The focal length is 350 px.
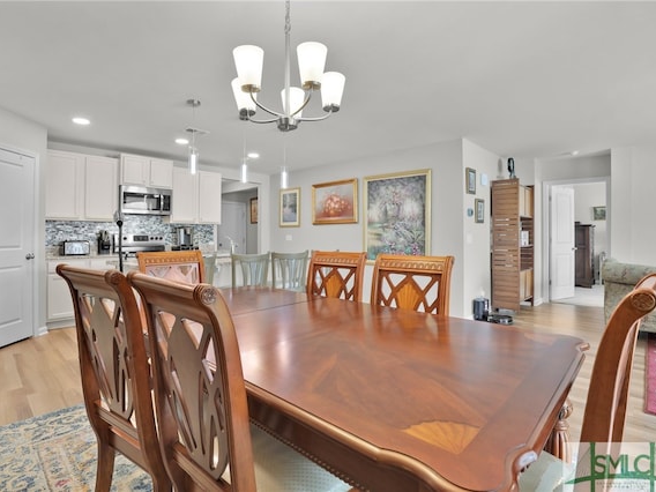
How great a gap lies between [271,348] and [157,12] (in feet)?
6.33

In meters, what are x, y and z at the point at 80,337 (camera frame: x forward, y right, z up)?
(1.30, -0.95, -0.35)

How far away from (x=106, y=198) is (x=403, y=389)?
15.9ft

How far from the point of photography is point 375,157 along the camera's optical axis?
17.4 ft

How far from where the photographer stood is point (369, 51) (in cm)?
234

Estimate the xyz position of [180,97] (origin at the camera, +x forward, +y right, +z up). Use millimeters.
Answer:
(3006, -1295, 1301)

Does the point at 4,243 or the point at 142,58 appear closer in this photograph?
the point at 142,58

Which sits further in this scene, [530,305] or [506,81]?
[530,305]

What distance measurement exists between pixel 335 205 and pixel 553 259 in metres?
3.99

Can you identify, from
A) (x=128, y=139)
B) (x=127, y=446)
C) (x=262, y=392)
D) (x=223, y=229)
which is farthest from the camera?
(x=223, y=229)

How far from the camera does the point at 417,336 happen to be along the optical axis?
4.38 feet

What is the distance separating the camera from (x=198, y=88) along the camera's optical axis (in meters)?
2.83

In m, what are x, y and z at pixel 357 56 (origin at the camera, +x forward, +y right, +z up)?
(2.39, 0.20, 1.30)

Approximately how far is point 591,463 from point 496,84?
2.90 meters

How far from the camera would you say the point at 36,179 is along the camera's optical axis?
3705mm

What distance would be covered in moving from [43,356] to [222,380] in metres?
3.57

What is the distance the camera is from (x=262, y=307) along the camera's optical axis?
1.86 metres

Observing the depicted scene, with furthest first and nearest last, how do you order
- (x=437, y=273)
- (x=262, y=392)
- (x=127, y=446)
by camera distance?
(x=437, y=273)
(x=127, y=446)
(x=262, y=392)

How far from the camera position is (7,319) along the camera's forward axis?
3404 mm

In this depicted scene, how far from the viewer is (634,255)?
5244 mm

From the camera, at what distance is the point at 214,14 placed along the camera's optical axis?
1.92m

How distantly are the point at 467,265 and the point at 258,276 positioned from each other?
2.72 metres

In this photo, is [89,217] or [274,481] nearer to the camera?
[274,481]
